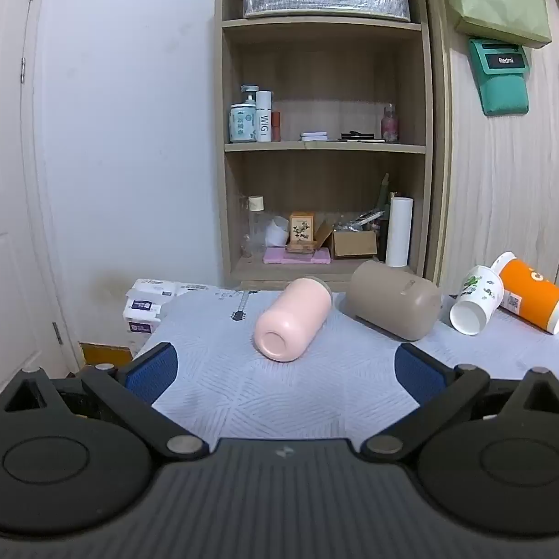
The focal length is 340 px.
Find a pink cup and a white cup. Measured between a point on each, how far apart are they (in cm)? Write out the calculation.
Pink cup: at (289, 325), depth ≈ 33.7 cm
White cup: at (482, 292), depth ≈ 37.9 cm
Difference across the image ≈ 24.8 cm
Depth difference = 37.9 - 33.7 = 4.2 cm
Straight-line distance = √(difference across the image² + depth difference²) = √(24.8² + 4.2²) = 25.2 cm
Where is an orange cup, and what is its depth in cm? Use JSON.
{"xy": [532, 296], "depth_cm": 38.1}
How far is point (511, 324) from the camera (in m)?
0.401
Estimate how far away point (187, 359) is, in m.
0.356
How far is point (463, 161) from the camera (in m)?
0.632
